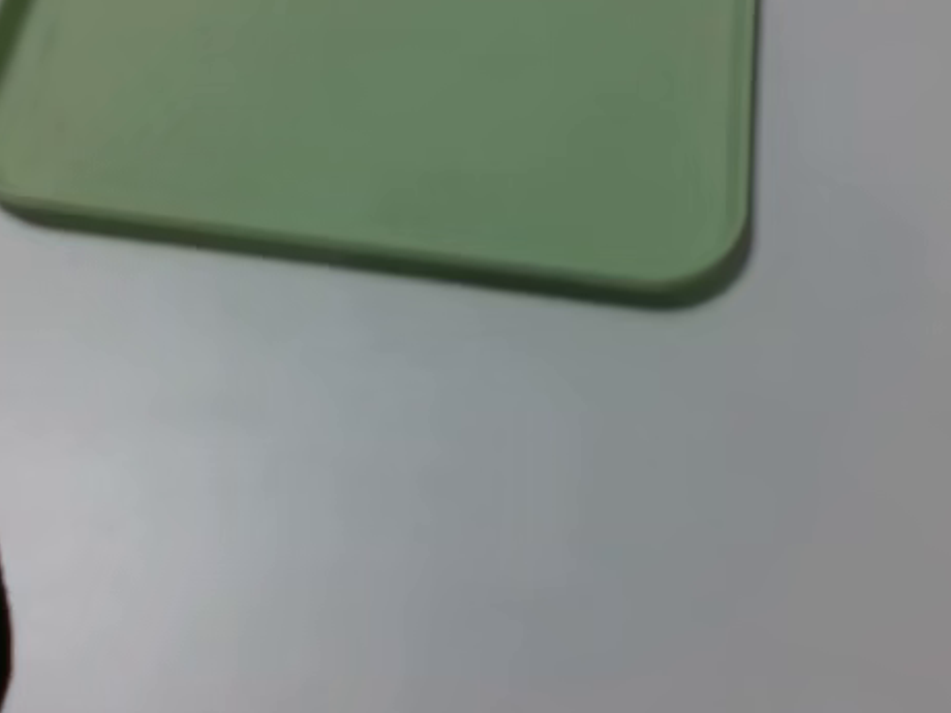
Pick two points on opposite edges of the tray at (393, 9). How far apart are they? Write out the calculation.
Actual size ≈ 26.9 cm
Edges: (1, 2), (753, 28)
Apparent size = √((753 - 1)² + (28 - 2)²) = 752 px
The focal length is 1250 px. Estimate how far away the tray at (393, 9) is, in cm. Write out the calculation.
Depth = focal length × actual size / apparent size = 1250 × 26.9 / 752 = 44.7 cm
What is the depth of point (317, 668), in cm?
34.6
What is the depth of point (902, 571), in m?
0.362
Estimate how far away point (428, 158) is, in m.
0.425
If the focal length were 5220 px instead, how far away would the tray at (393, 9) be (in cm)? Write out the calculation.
Depth = focal length × actual size / apparent size = 5220 × 26.9 / 752 = 186.7 cm
